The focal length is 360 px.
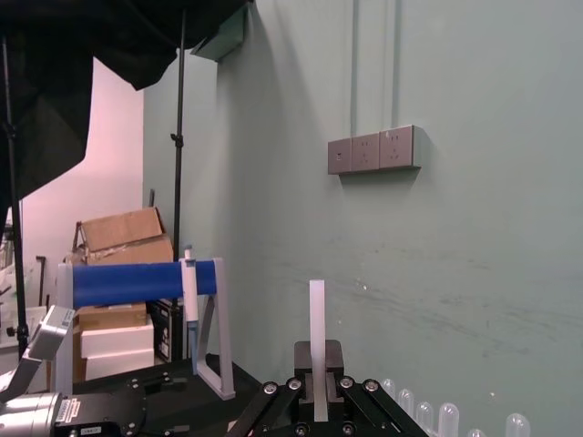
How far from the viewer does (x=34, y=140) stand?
111.2 cm

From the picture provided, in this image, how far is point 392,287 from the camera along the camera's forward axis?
825 millimetres

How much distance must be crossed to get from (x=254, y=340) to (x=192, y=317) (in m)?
0.689

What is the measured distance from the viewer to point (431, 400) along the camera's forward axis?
0.748 meters

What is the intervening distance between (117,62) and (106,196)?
145.1 cm

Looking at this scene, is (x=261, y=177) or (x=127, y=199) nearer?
(x=261, y=177)

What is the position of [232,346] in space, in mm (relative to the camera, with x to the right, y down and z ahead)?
(-250, 491, 1439)

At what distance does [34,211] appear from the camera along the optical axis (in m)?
2.159

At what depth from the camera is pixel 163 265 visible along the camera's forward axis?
26.88 inches

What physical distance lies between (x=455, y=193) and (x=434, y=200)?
4.5cm

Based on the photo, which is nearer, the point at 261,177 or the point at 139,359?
the point at 261,177

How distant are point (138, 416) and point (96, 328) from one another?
1.401m

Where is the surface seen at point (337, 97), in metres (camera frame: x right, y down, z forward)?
(0.113, -0.338, 0.956)

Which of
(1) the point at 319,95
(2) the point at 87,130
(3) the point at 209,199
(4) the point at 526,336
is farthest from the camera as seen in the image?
(3) the point at 209,199

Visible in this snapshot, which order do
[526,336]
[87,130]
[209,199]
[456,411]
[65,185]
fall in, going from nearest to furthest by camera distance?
[456,411] → [526,336] → [87,130] → [209,199] → [65,185]

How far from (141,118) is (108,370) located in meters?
1.626

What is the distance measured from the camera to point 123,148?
2389 millimetres

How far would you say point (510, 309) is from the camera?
2.052ft

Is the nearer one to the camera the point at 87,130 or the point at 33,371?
the point at 33,371

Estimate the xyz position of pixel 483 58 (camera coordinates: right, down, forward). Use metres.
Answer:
(0.349, -0.307, 0.659)

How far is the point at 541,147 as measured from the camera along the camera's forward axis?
586 mm

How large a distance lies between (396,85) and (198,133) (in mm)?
1123

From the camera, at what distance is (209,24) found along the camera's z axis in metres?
1.157
